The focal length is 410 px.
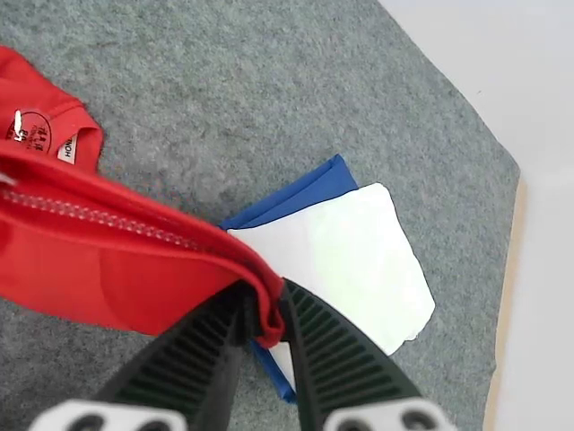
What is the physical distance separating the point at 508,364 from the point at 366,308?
23.1 centimetres

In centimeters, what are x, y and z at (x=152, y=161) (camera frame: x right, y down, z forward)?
(-7.9, -3.1, 24.6)

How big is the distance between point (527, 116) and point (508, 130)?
0.084 feet

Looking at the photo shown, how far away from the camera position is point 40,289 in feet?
0.595

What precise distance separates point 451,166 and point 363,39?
15.5cm

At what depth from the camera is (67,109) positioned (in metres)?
0.224

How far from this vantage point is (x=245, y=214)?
271 mm

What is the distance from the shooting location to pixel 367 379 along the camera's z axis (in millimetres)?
87

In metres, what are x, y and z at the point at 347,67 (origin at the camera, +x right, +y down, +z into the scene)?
(0.054, -0.124, 0.351)

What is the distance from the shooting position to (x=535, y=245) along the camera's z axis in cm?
45.9

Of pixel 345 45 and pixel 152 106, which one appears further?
pixel 345 45

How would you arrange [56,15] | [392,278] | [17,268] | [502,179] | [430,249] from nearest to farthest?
[17,268] → [56,15] → [392,278] → [430,249] → [502,179]

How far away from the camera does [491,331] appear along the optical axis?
414 mm

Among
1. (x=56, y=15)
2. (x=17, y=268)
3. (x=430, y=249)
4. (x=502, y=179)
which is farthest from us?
(x=502, y=179)

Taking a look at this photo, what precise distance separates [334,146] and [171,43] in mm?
141

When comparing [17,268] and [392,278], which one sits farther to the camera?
[392,278]

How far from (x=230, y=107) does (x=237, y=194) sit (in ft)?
0.200

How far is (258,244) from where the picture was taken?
249 mm

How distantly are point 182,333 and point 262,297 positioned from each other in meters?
0.029

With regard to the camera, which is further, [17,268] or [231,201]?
[231,201]

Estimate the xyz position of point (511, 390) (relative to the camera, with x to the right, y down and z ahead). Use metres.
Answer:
(0.224, 0.175, 0.402)

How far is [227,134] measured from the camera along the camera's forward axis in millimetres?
276

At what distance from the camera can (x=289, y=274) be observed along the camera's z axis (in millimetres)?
257
